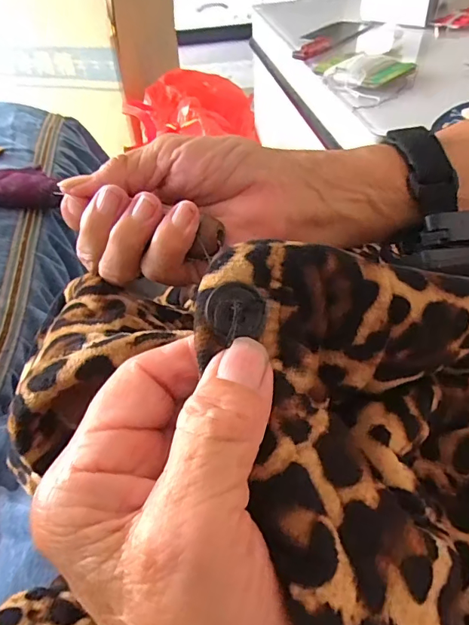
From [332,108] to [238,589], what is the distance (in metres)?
0.755

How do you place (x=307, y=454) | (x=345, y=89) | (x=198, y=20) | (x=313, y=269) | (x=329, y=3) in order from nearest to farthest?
(x=307, y=454) < (x=313, y=269) < (x=345, y=89) < (x=329, y=3) < (x=198, y=20)

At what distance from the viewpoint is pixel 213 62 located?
8.149ft

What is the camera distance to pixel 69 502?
115 mm

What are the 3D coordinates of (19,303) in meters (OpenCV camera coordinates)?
(-0.241, -0.010, 0.504)

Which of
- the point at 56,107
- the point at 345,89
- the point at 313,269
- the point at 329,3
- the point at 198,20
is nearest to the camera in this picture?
the point at 313,269

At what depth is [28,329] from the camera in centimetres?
48.8

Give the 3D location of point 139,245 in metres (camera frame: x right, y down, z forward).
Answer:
(-0.045, -0.032, 0.213)

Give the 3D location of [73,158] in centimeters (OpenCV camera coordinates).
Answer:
(-28.2, -27.0, 78.8)

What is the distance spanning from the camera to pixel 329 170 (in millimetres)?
236

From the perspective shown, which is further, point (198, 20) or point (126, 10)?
point (198, 20)

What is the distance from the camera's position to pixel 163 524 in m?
0.103

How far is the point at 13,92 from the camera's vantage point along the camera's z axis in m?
1.395

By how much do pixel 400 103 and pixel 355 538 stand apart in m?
0.692

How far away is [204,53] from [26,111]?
6.212 feet

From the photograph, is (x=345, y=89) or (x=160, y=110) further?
(x=160, y=110)

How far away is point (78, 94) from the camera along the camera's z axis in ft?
4.340

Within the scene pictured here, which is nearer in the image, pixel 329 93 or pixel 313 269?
pixel 313 269

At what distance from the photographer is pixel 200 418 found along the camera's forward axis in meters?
0.119

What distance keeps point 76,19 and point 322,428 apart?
1322 millimetres

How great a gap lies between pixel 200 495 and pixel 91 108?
4.821ft

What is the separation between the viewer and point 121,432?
0.130 meters

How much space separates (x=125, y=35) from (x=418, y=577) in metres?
1.724
